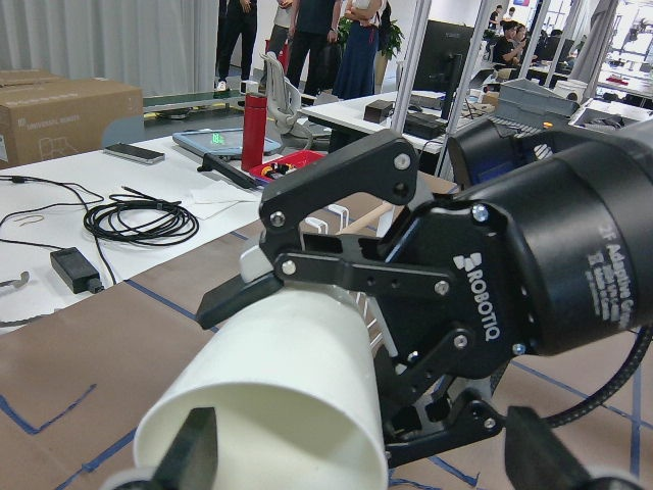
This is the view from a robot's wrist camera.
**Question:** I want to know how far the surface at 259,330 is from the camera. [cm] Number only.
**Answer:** 15.5

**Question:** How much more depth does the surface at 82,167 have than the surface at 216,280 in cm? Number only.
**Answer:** 49.1

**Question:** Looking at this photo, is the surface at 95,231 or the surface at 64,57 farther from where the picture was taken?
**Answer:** surface at 64,57

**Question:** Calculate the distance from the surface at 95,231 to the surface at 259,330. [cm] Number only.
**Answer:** 93.9

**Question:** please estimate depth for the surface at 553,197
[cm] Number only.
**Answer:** 16.8

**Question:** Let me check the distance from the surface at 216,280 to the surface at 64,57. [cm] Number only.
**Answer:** 345.5

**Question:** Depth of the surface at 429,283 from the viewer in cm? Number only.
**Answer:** 17.8

